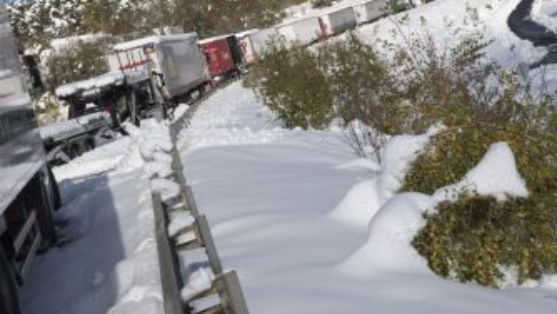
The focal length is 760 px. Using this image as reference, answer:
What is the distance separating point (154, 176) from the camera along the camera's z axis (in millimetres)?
11672

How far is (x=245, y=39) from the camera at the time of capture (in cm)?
6247

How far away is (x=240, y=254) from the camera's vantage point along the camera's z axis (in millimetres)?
7964

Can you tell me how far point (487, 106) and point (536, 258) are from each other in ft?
13.6

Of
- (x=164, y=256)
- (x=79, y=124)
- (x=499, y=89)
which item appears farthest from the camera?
(x=79, y=124)

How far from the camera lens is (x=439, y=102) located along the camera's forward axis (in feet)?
38.5

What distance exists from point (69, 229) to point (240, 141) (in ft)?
23.2

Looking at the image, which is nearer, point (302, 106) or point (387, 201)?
point (387, 201)

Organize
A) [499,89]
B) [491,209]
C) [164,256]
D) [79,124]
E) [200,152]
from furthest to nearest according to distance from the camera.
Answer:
[79,124]
[200,152]
[499,89]
[491,209]
[164,256]

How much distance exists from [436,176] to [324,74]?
50.6 ft

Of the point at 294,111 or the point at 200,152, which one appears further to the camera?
the point at 294,111

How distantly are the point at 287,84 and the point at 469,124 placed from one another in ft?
53.0

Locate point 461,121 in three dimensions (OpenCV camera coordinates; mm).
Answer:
(2252, -438, 9181)

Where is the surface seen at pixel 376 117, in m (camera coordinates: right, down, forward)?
(2.08, -0.83, 15.97)

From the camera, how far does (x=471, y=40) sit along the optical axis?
13.7 meters

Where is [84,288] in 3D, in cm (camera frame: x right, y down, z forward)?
(-213, 144, 909)

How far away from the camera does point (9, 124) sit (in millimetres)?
8104

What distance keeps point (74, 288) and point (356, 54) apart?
41.4ft

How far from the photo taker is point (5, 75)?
8.69 metres

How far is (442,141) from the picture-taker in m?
8.54

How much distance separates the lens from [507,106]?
10480 mm

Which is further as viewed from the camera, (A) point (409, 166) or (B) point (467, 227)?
(A) point (409, 166)

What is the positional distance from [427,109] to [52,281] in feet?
18.0
